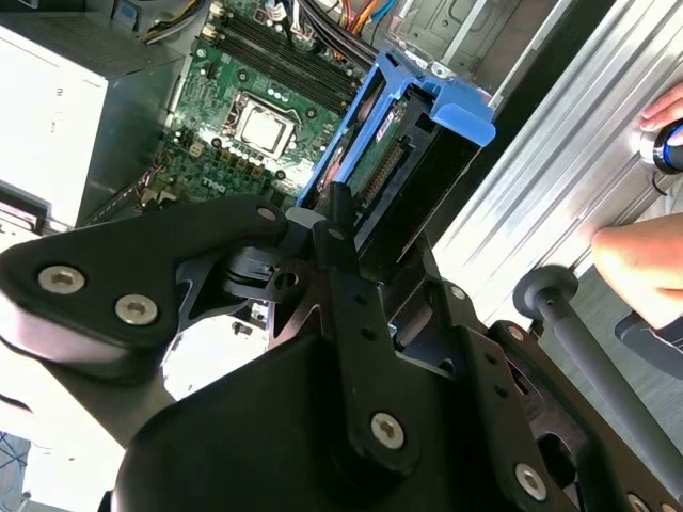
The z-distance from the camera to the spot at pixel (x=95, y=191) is 35.0 centimeters.
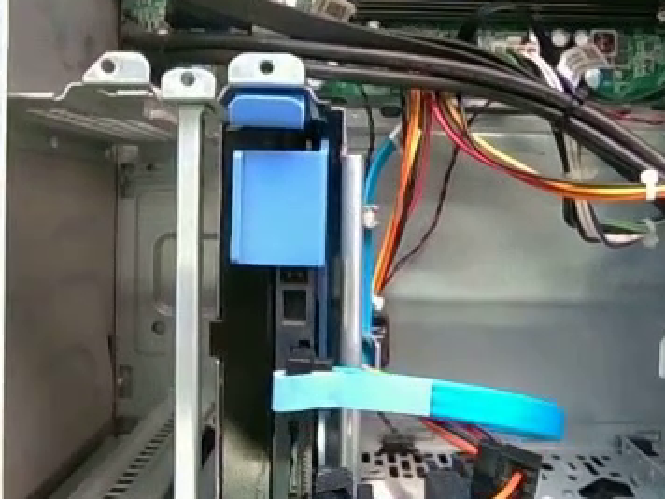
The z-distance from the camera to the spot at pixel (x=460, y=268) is 32.6 centimeters.
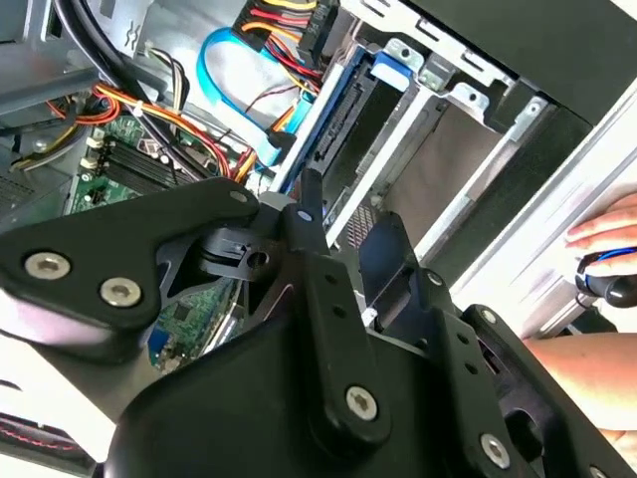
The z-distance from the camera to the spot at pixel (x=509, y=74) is 15.7 centimeters.
